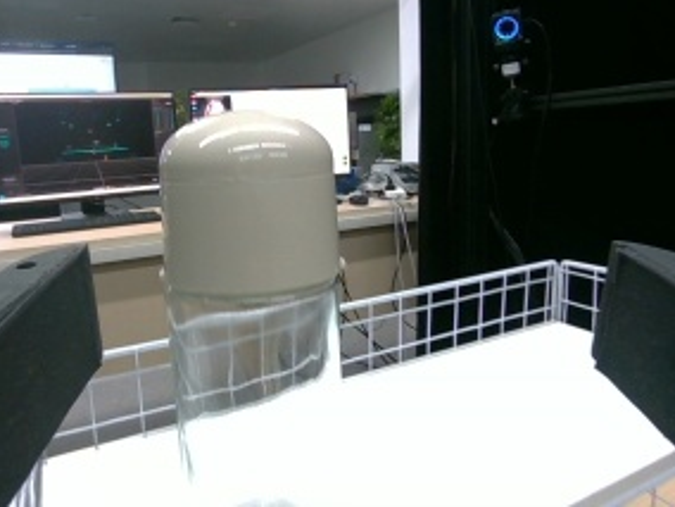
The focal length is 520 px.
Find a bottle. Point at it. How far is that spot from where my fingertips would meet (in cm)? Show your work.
Where the fingertips would meet: at (347, 255), depth: about 11.4 cm
Bottle: at (250, 274), depth: about 15.3 cm
Ahead = object depth - fingertip depth = 15.3 - 11.4 = 3.9 cm
Right of the fingertips: about -2.5 cm
Down from the fingertips: about 0.8 cm
Straight-line distance = sqrt(ahead^2 + right^2 + down^2) = sqrt(3.9^2 + (-2.5)^2 + 0.8^2) = 4.7 cm
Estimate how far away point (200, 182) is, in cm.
15.3
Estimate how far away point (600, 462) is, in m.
0.24
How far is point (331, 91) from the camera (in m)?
1.95
